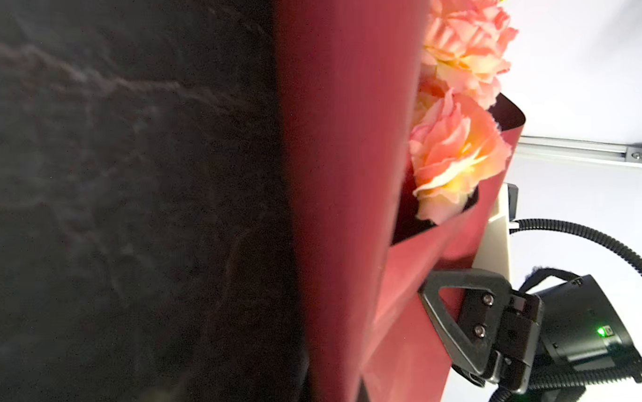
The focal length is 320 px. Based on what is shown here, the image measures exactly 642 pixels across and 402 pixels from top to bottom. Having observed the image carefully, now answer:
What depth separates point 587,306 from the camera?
25.7cm

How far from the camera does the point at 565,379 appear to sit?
269 mm

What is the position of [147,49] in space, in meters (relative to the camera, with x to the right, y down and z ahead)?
(-0.037, -0.030, 0.067)

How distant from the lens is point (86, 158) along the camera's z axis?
0.201ft

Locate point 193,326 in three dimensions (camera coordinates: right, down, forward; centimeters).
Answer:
(-3.8, 3.5, 9.7)

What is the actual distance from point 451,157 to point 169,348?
0.117m

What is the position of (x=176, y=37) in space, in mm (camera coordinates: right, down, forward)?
(-34, -36, 72)

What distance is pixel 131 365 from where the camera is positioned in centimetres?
8.1

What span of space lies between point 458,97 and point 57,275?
142 millimetres

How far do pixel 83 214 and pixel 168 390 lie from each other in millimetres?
56

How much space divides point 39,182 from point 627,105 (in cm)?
60.4

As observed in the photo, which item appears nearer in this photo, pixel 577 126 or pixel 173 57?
pixel 173 57

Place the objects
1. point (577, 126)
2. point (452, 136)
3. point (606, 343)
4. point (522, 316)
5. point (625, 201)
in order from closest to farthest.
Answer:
point (452, 136) → point (522, 316) → point (606, 343) → point (577, 126) → point (625, 201)

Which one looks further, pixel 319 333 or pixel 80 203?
pixel 319 333

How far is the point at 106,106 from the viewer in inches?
2.45

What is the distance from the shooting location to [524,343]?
225mm

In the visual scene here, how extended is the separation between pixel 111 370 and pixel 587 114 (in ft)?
2.034

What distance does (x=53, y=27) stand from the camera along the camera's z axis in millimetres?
52

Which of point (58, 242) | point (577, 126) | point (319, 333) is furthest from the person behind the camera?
point (577, 126)

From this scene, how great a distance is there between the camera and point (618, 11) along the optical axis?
0.233 meters

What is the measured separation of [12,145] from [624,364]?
14.92 inches

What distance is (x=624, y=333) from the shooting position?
0.247 metres

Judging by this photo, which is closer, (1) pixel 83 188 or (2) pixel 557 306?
(1) pixel 83 188
